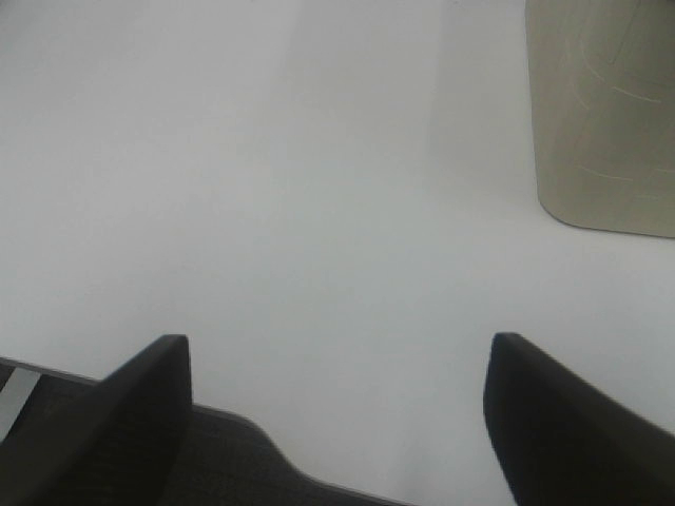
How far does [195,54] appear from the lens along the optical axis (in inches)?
20.86

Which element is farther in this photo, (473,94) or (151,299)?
(473,94)

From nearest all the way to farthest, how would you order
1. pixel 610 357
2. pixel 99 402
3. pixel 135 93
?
pixel 99 402 → pixel 610 357 → pixel 135 93

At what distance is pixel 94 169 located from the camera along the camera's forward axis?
0.441 m

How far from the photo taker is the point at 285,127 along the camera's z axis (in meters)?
0.471

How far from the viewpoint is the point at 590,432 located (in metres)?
0.079

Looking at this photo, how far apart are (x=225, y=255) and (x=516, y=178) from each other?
0.799 feet

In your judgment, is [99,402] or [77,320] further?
[77,320]

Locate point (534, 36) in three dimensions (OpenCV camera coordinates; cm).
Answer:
(18.7, -18.9, 50.8)

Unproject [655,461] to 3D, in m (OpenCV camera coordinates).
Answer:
(0.042, 0.030, 0.070)

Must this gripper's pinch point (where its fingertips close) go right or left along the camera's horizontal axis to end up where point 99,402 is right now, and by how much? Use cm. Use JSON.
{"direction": "left", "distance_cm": 3.9}

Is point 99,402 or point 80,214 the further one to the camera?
point 80,214

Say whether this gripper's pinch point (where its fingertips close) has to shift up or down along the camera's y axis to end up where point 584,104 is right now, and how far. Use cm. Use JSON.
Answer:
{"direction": "up", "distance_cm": 11.3}

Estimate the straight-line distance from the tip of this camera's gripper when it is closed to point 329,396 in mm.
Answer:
224

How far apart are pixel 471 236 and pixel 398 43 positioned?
0.243 metres

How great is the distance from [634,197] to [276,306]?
0.259 m

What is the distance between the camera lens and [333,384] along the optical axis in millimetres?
337

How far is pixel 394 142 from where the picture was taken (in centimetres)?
46.1

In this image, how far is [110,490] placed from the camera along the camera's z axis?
8.0 centimetres

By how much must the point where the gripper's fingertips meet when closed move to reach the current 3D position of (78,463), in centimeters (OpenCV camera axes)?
(-3.4, -0.1, -5.0)

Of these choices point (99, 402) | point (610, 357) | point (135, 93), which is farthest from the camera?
point (135, 93)

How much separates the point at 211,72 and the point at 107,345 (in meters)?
0.283

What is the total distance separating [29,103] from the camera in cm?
48.6

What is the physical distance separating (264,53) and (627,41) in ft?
1.135

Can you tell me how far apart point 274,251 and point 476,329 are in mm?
155

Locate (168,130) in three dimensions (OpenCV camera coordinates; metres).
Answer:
(-0.150, -0.093, 0.468)

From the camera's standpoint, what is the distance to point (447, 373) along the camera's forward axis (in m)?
0.342
